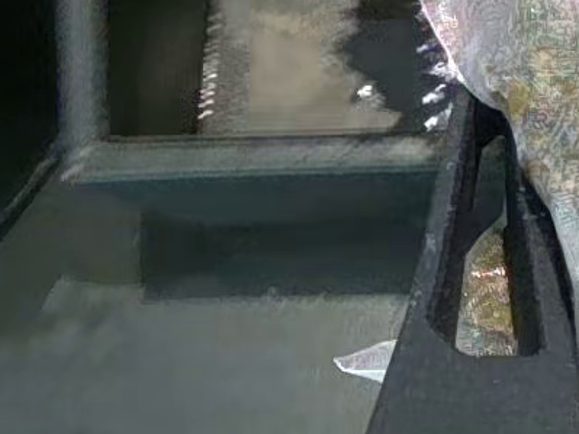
Question: Is the camera more than 20 in away from pixel x=70, y=369?
Answer: nope

Question: Depth estimate for pixel x=348, y=63, please. Measure in inches. Round it.
Answer: 9 in

Question: distance pixel x=216, y=89 and pixel x=134, y=10
Measure in inches. Round it.
Answer: 2 in

Question: Please compute the straight-line distance between pixel x=70, y=369 and pixel x=348, y=63. Measure in inches. Round it.
Answer: 4 in

Question: please estimate depth for pixel x=314, y=315
Measure in inches. Round it.
Answer: 9 in

Question: Who's farther from the camera here, pixel x=216, y=89 or pixel x=134, y=10?
Answer: pixel x=216, y=89

Question: Camera-to-pixel x=169, y=344 range, in inches? Round it.
Answer: 10 in

Question: What's the distance to pixel x=95, y=214 from the camera position, in inches? Round it.
Answer: 10 in

